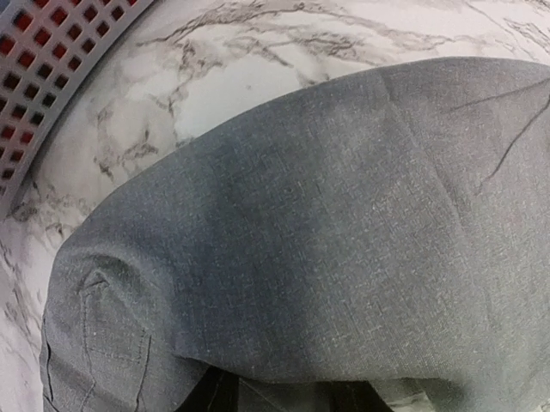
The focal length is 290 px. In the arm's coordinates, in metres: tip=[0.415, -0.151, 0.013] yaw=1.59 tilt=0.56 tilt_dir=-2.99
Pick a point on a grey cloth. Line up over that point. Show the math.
Grey cloth: at (352, 232)
Spot straight below the gripper: (283, 362)
Offset right in the picture ≈ 0.024 m
Offset up in the picture ≈ 0.046 m
Picture right, in the arm's axes = (cos(yaw), sin(yaw)) = (cos(1.59), sin(1.59)) = (-0.019, 1.000)
Picture up, in the arm's axes = (-sin(yaw), cos(yaw)) = (-1.000, -0.019)
Move = offset right × picture right + offset up × picture up = 0.024 × (-0.019, 1.000) + 0.046 × (-1.000, -0.019) = (-0.046, 0.023) m
Goal = tip + move = (0.415, -0.151) + (-0.046, 0.023) = (0.369, -0.128) m
Length of the move = √((-0.046)² + 0.023²) = 0.051 m
Already lined up (within 0.02 m)? 0.051 ≥ 0.02, so no
